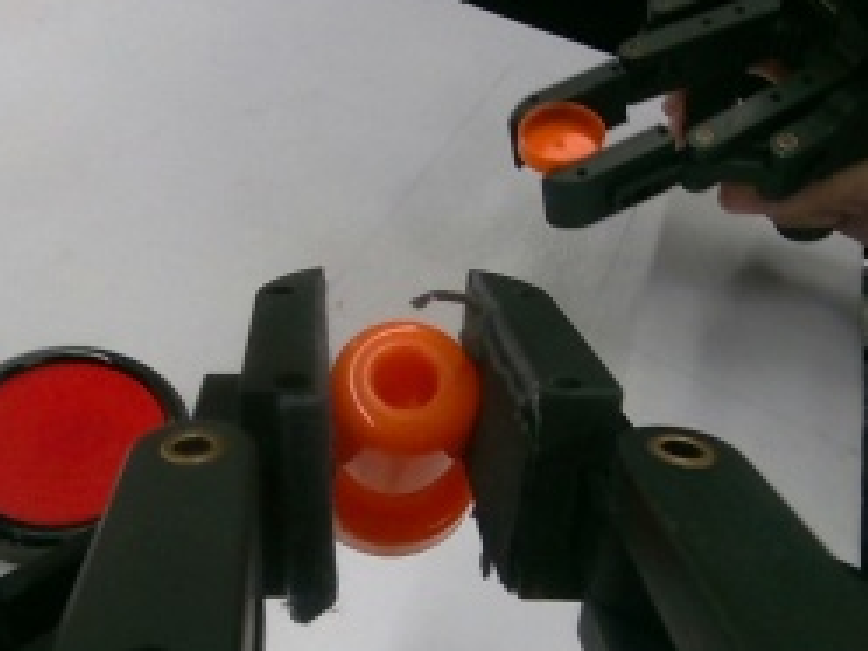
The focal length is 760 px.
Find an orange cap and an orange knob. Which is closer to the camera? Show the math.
Orange cap: at (561, 127), depth ≈ 24.4 cm
Orange knob: at (400, 369), depth ≈ 9.8 cm
Compare the depths: 9.8 < 24.4
Closer: orange knob
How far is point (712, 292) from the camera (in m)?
0.321
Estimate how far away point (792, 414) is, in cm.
28.2
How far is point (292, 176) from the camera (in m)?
0.324
